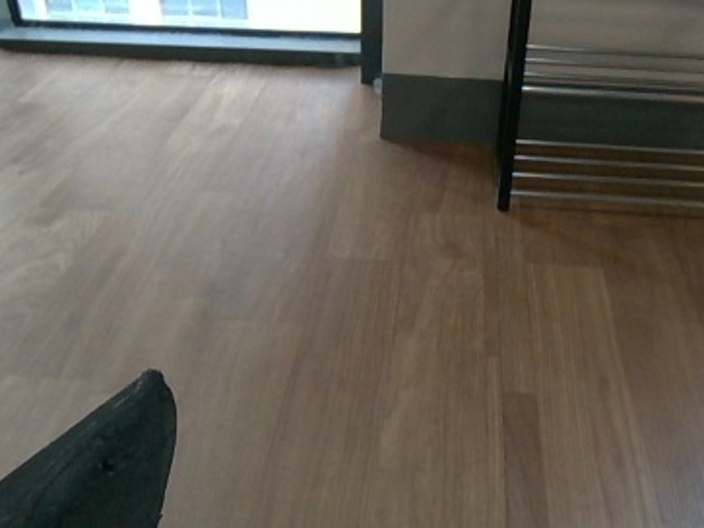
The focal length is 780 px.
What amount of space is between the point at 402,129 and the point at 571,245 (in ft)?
1.39

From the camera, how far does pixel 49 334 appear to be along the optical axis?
0.90 meters

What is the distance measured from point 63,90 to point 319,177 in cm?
66.1

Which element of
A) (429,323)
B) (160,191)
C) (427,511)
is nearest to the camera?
(427,511)

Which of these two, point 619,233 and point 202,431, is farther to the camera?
point 619,233

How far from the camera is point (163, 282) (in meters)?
0.98

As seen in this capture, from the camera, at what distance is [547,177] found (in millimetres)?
1198

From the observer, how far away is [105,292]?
0.97 m

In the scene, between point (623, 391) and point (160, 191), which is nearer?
point (623, 391)

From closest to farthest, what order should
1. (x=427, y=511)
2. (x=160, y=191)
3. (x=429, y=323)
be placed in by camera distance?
1. (x=427, y=511)
2. (x=429, y=323)
3. (x=160, y=191)

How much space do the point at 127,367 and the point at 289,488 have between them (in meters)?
0.25

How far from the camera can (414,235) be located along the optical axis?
1.06 metres

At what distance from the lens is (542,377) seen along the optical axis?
818 millimetres

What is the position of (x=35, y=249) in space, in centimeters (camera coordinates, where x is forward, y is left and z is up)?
(106.1, 41.9, 2.0)

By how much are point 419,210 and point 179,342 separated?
0.41 m

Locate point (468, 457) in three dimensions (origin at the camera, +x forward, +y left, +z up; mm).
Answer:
(738, -111, -183)

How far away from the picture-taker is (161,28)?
1.84 metres

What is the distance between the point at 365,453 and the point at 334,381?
0.10 m

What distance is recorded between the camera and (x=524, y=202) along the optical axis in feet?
3.71

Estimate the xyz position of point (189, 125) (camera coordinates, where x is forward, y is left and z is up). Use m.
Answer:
(1.407, 0.290, 0.249)

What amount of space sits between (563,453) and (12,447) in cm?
52.3

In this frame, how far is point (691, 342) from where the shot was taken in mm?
857
